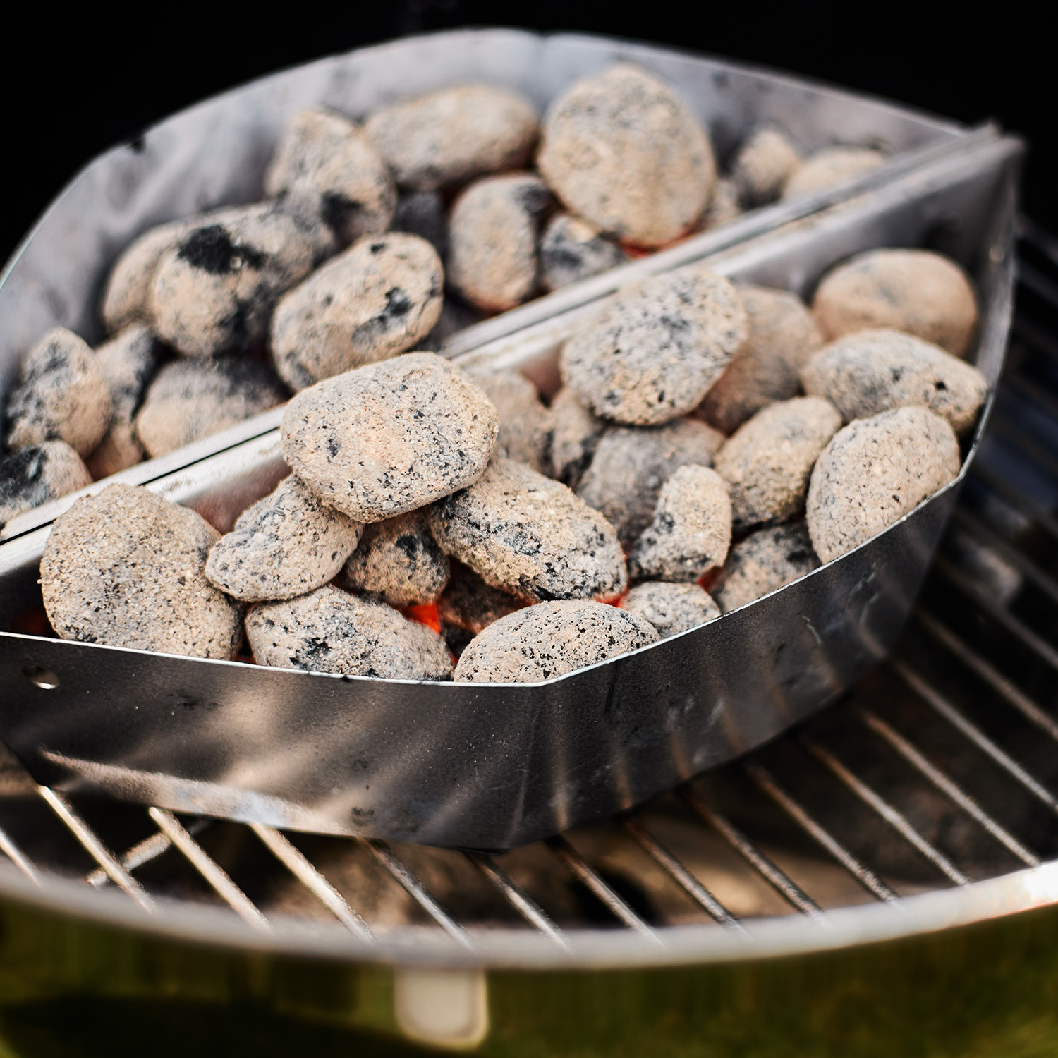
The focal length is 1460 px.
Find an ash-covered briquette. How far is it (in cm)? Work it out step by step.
Position in the image: (389, 435)
Opposite edges: (283, 454), (497, 418)
Span in the image = √((497 − 283)² + (454 − 418)²) = 217 px
True span ≈ 5.4 cm
Depth = focal length × true span ÷ span in the image = 1460 × 5.4 ÷ 217 = 36.3 cm
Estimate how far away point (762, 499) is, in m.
0.398
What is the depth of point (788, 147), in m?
0.517
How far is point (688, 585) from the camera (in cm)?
38.4
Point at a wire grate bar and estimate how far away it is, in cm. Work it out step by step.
Position in the image: (947, 785)
Opposite edges: (860, 709), (1038, 865)
Span in the image = √((1038 − 860)² + (865 − 709)²) = 237 px
True span ≈ 6.9 cm
Depth = focal length × true span ÷ span in the image = 1460 × 6.9 ÷ 237 = 42.5 cm
